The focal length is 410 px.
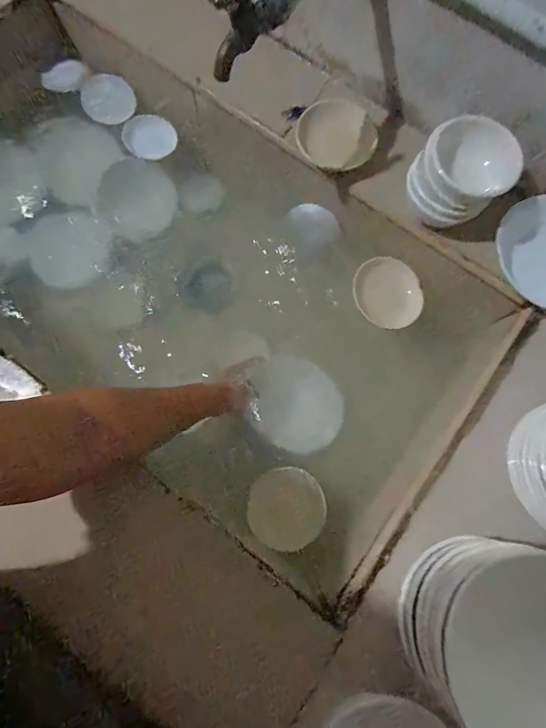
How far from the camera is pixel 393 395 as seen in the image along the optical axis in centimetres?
62.5

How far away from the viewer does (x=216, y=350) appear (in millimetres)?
710

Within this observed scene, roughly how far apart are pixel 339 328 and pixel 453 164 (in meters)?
0.267

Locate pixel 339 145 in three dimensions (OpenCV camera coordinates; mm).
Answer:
(97, -317, 589)

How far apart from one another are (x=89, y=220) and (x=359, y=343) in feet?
1.626

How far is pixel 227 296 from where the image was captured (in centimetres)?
71.3

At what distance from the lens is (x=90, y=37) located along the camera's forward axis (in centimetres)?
65.0

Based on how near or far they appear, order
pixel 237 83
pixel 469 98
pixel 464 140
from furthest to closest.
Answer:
pixel 237 83 > pixel 469 98 > pixel 464 140

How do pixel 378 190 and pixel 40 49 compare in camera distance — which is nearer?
pixel 378 190

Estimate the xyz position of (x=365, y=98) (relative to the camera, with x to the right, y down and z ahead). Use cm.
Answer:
(12.9, -36.9, 56.5)

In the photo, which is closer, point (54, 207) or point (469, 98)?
point (469, 98)

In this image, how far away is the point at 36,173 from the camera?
2.098 ft

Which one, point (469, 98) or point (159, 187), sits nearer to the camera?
point (469, 98)

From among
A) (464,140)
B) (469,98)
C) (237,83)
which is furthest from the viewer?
(237,83)

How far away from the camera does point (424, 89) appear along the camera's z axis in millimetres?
536

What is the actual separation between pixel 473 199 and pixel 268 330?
1.151 ft

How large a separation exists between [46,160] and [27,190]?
58 mm

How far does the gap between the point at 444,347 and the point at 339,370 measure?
0.511 ft

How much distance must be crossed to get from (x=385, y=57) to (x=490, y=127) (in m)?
0.178

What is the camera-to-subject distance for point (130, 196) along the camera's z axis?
693 millimetres

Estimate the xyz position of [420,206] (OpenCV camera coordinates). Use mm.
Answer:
(193, -205, 535)

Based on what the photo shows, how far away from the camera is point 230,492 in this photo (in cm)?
54.9

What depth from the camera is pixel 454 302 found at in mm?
582
